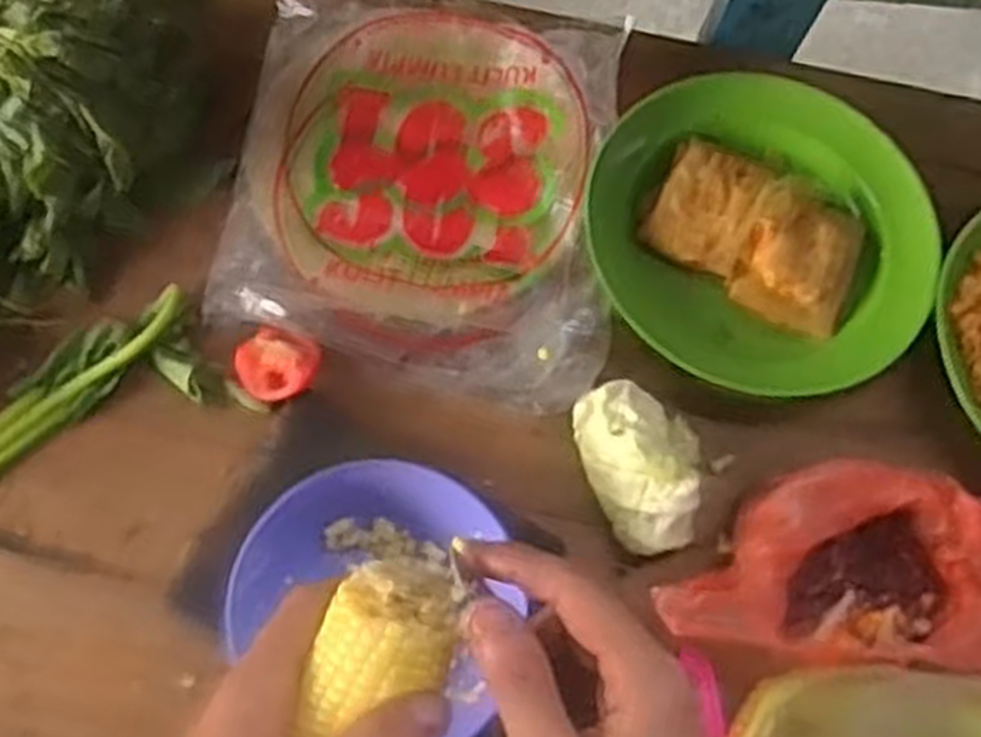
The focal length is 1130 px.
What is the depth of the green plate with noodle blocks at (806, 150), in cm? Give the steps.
Endpoints: (585, 236), (941, 236)
True size ≈ 22.4 cm
Size in pixels = 941 − 585 = 356 px
Depth = focal length × true size / size in pixels = 1130 × 22.4 / 356 = 71.1 cm
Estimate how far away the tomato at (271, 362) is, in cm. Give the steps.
Endpoints: (231, 364), (320, 364)
True size ≈ 5.2 cm
Size in pixels = 320 − 231 = 89 px
Depth = focal length × true size / size in pixels = 1130 × 5.2 / 89 = 66.0 cm
